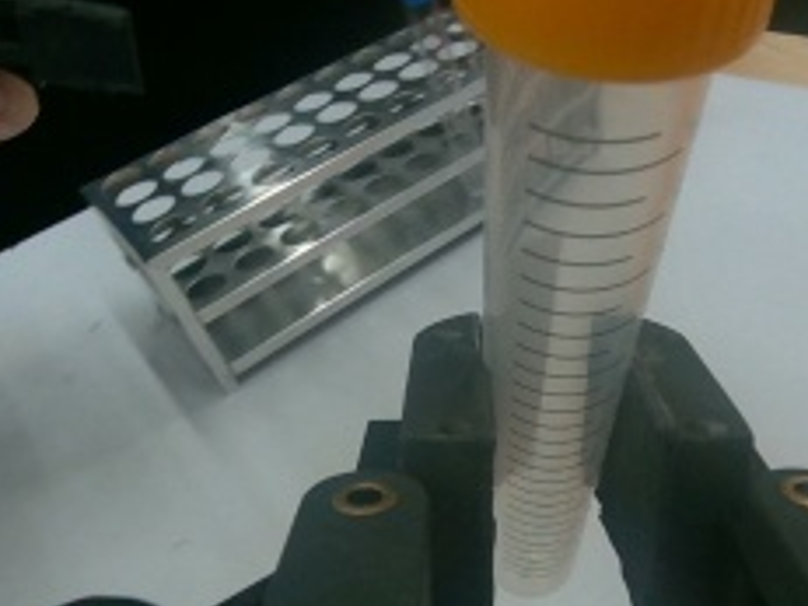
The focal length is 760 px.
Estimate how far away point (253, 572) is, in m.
0.265
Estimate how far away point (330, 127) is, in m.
0.340
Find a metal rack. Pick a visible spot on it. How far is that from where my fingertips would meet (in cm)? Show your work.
Where the fingertips would meet: at (548, 432), depth: about 11.2 cm
Metal rack: at (313, 194), depth: about 34.7 cm
Ahead = object depth - fingertip depth = 34.7 - 11.2 = 23.5 cm
Right of the fingertips: about -8.9 cm
Down from the fingertips: about -9.5 cm
Straight-line distance = sqrt(ahead^2 + right^2 + down^2) = sqrt(23.5^2 + (-8.9)^2 + (-9.5)^2) = 26.9 cm
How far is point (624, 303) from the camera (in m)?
0.074
